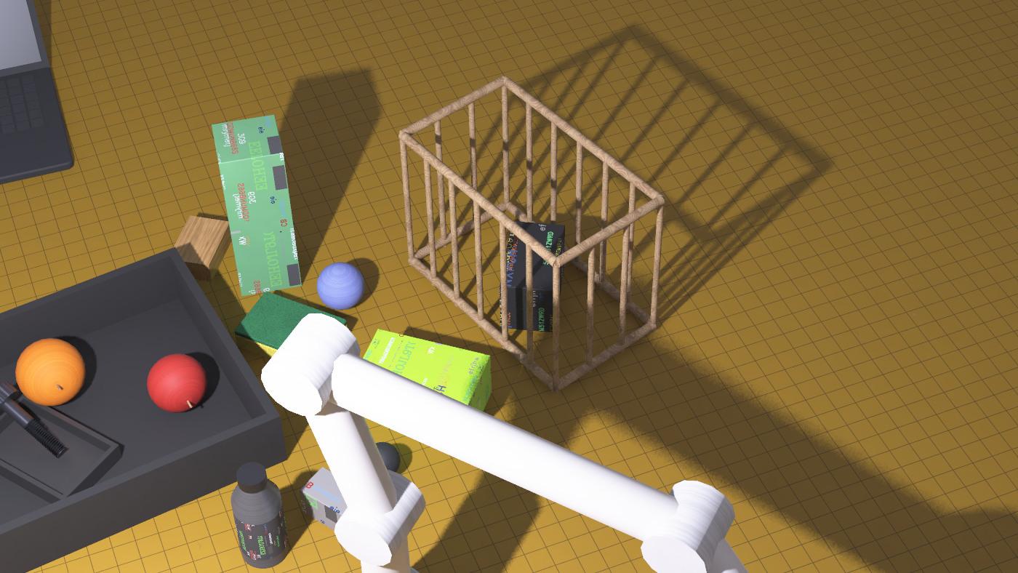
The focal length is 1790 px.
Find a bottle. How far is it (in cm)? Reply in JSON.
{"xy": [259, 518], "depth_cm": 181.8}
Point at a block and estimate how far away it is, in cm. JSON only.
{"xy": [203, 246], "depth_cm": 217.7}
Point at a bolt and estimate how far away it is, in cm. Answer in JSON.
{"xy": [27, 420], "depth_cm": 197.2}
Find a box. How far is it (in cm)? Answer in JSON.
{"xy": [541, 276], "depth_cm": 207.3}
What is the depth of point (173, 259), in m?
2.096
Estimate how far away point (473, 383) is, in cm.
197.0
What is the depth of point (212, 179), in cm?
230.3
